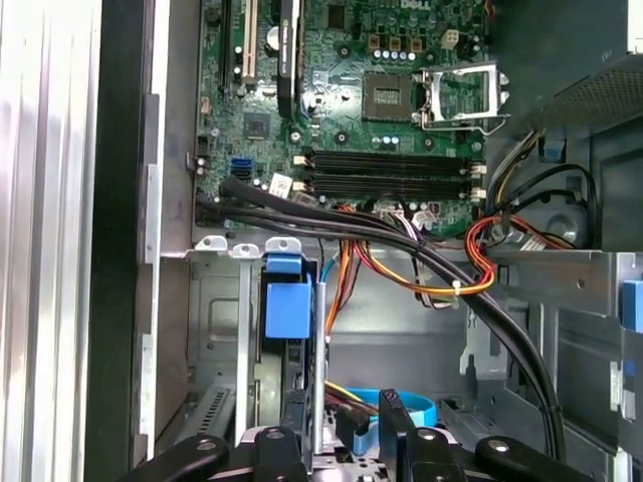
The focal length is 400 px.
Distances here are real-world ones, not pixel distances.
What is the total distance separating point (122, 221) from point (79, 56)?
258 millimetres

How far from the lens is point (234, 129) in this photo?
0.329 metres

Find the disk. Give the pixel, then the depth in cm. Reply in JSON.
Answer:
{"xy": [286, 302], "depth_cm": 19.1}

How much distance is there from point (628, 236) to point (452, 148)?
15.9 cm

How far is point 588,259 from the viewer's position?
0.718 feet

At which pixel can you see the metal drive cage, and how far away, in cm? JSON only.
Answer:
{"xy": [216, 332], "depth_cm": 33.9}

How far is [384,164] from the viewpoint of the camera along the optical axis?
0.332 metres

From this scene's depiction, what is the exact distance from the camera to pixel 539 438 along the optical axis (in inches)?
10.26

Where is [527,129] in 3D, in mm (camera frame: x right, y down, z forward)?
(174, -98, 332)

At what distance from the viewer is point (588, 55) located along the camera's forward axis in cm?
23.4

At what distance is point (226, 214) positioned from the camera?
27.5cm

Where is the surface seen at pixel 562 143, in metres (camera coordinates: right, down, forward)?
(0.220, -0.094, 0.360)

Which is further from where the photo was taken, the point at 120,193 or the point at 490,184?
the point at 490,184

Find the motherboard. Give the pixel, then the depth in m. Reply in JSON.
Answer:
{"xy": [332, 100], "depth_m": 0.336}

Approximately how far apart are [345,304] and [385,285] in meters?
0.040

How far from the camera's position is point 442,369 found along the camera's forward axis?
1.172 feet

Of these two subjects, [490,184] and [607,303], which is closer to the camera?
[607,303]

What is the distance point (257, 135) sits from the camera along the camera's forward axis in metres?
0.330

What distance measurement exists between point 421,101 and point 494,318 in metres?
0.194

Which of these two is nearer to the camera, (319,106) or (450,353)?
(319,106)
